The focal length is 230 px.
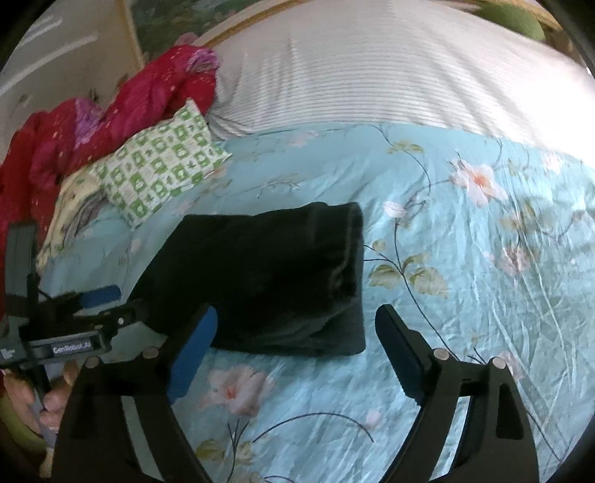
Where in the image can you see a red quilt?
(111, 111)

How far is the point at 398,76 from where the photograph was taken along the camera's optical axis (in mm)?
328

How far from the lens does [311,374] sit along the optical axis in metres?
0.164

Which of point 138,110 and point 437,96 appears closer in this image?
point 437,96

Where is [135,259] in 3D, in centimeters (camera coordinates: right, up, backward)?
(-29.4, -2.5, -34.4)

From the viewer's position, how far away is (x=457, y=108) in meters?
0.309

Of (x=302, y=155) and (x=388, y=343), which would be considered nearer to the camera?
(x=388, y=343)

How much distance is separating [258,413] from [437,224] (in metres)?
0.279

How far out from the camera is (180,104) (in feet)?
1.595

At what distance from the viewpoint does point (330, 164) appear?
1.300 feet

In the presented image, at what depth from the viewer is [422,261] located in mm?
214

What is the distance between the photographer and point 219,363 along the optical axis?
18.5cm

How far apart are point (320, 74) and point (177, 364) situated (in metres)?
0.542

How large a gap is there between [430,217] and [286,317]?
223 millimetres

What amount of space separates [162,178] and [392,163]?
0.508 m

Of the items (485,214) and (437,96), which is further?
(437,96)

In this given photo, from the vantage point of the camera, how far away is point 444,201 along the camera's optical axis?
0.873 ft

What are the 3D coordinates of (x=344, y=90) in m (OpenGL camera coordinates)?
(0.105, 0.335, -0.403)
